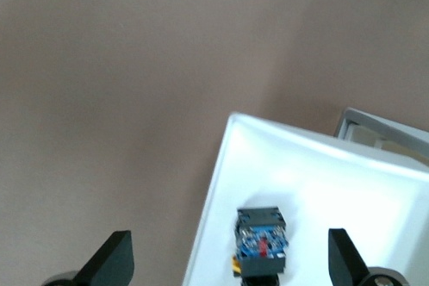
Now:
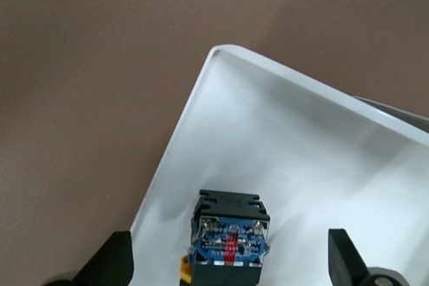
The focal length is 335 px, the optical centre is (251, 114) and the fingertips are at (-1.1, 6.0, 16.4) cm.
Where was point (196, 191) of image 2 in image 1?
[235, 210]
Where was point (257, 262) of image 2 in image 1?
[282, 253]
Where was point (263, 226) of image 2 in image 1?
[282, 229]
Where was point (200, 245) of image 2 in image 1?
[242, 246]
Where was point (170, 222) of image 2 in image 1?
[221, 233]
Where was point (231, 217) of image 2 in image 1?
[260, 226]
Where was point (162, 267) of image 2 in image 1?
[219, 264]
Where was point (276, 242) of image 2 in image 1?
[296, 237]
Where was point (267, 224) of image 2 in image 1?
[285, 227]
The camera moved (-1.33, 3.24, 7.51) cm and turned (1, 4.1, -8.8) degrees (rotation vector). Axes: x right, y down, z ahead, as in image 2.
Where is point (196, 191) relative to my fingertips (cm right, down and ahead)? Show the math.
Same point in image 1: (235, 210)
Lens distortion: small, but there's too little parallax to triangulate reliably
Estimated depth ≈ 16.7 cm
Right of the camera = (x − centre x) × depth ÷ focal length = (196 − 251) × 16.7 ÷ 335 = -2.7 cm
Down from the camera = (y − centre y) × depth ÷ focal length = (191 − 114) × 16.7 ÷ 335 = 3.8 cm
From the fingertips = (right, down, depth) − fingertips = (-2.7, 3.8, 16.7) − (-1.1, 6.0, 16.4) = (-1.6, -2.2, 0.3) cm
Between the fingers? no
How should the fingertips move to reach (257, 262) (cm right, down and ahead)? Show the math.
Same point in image 1: (282, 253)
Lens distortion: small
Without the rotation = (282, 253) rotated by (-1, -4.1, 8.8) degrees = (236, 261)
Shift in x = 236 − 257 = -21 px
Pixels from centre = 236 − 251 = -15 px
Depth = (focal length × move right − pixels from centre × move ahead) ÷ shift = (335 × (-1.33) − (-15) × 7.51) ÷ (-21) = (-445.55 − (-112.65)) ÷ (-21) = -332.9 ÷ (-21) = 15.9 cm
Right of the camera = (x − centre x) × depth ÷ focal length = (257 − 251) × 15.9 ÷ 335 = 0.3 cm
Down from the camera = (y − centre y) × depth ÷ focal length = (262 − 114) × 15.9 ÷ 335 = 7.0 cm
From the fingertips = (right, down, depth) − fingertips = (0.3, 7.0, 15.9) − (-1.1, 6.0, 16.4) = (1.4, 1.0, -0.5) cm
Between the fingers? maybe
